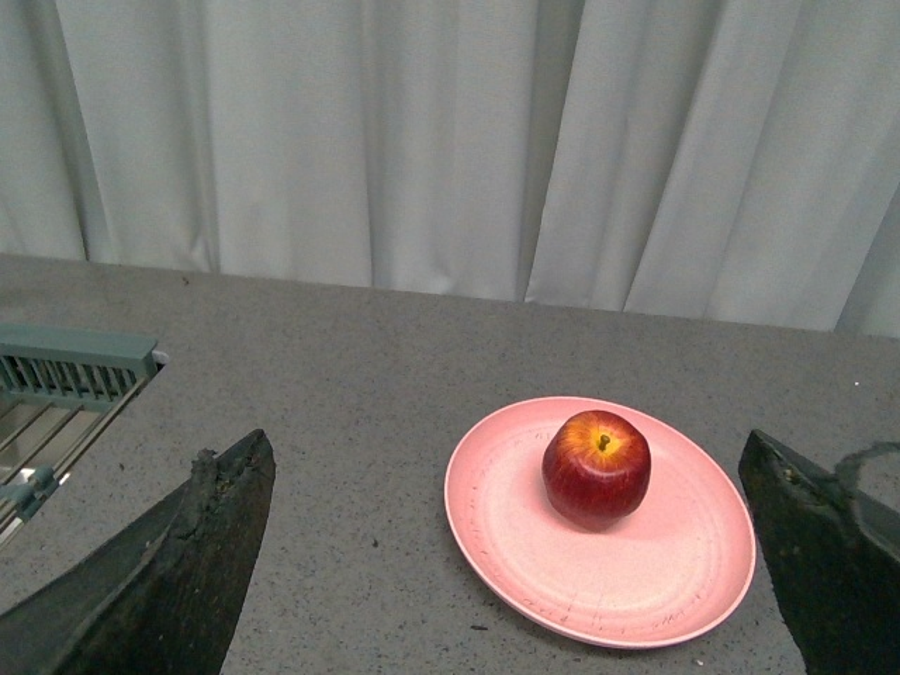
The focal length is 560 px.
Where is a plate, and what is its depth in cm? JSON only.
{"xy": [563, 561], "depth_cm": 40.1}
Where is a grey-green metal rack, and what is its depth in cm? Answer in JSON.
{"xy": [56, 381], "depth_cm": 63.5}
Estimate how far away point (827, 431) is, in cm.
55.0
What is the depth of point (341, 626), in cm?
36.0
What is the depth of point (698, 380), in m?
0.608
